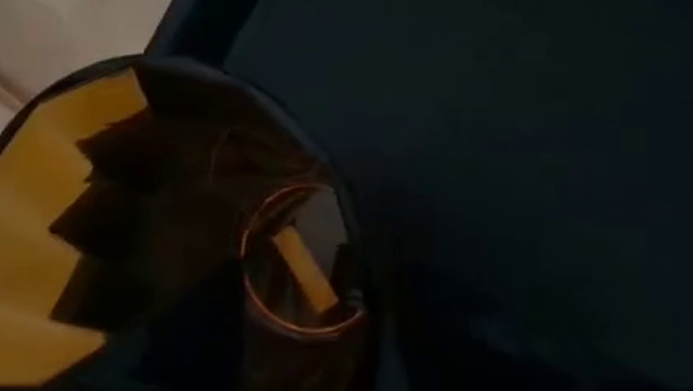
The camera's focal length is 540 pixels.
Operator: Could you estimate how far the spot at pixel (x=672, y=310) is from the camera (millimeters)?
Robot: 173 mm
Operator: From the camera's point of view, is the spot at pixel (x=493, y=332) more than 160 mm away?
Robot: no
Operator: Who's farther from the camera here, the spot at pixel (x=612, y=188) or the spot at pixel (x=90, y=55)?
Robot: the spot at pixel (x=90, y=55)
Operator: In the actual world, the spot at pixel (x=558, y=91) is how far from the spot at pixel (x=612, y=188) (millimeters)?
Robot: 35 mm
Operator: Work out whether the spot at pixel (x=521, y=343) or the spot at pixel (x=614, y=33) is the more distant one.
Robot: the spot at pixel (x=614, y=33)
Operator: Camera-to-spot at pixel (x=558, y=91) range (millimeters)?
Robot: 183 mm
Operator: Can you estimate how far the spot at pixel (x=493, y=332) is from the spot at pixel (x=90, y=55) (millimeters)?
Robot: 220 mm
